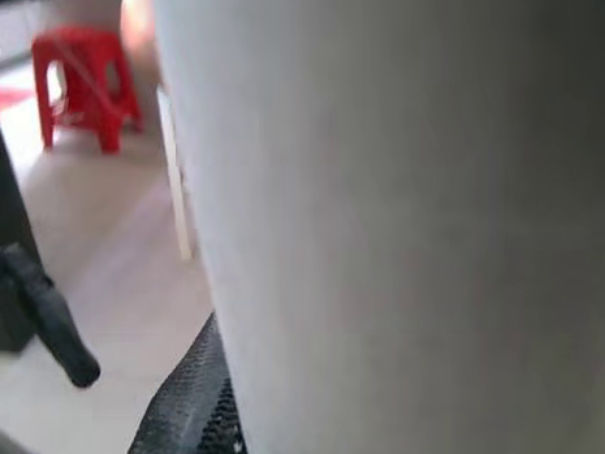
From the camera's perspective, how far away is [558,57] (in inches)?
1.62

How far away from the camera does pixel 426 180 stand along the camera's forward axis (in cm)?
4.7

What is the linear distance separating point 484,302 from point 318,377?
2.1 centimetres

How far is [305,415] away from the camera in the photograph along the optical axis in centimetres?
6.3

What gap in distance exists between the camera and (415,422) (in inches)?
2.34

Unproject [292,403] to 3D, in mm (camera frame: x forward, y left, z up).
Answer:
(63, 1, -21)

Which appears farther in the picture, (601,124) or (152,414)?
(152,414)

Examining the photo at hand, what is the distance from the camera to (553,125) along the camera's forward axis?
1.71 inches

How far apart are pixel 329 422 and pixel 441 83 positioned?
40 millimetres

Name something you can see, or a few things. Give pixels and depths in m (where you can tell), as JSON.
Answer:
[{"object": "red stool", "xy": [81, 85]}, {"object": "leg", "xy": [445, 202], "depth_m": 0.048}]

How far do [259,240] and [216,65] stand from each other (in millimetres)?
18

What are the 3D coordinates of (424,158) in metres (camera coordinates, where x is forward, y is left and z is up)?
(0.047, -0.011, 0.006)

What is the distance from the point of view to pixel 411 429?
0.060 meters

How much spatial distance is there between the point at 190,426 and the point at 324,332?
21 millimetres

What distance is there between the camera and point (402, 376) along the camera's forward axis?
0.188 feet

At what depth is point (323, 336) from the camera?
0.190 ft
